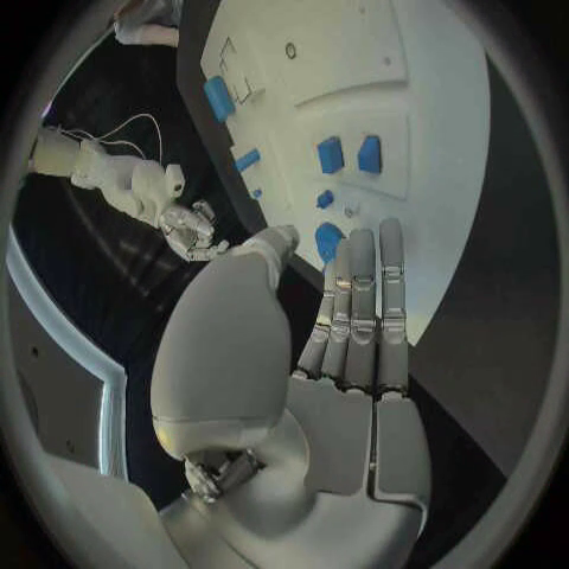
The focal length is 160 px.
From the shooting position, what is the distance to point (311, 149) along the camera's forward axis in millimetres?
144

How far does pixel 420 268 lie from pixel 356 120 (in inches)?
4.49

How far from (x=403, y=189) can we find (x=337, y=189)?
72 mm

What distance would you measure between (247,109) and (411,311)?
1.010 ft

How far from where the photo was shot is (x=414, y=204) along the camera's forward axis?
0.303ft

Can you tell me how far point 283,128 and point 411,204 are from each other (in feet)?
0.49

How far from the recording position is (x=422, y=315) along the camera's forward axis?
13.9 centimetres

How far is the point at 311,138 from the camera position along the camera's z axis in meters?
0.13

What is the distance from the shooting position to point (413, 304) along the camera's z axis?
0.14 meters

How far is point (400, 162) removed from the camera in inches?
3.22

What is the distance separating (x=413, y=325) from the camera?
0.522ft

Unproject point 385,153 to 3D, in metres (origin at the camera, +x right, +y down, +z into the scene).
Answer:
(0.070, -0.074, 0.086)

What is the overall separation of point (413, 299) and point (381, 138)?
5.20 inches

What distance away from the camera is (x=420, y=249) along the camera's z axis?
0.11 meters

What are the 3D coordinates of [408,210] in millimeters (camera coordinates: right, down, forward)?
(95, -47, 100)

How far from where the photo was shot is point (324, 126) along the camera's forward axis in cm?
11.3

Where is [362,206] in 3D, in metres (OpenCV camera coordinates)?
(0.072, -0.060, 0.137)
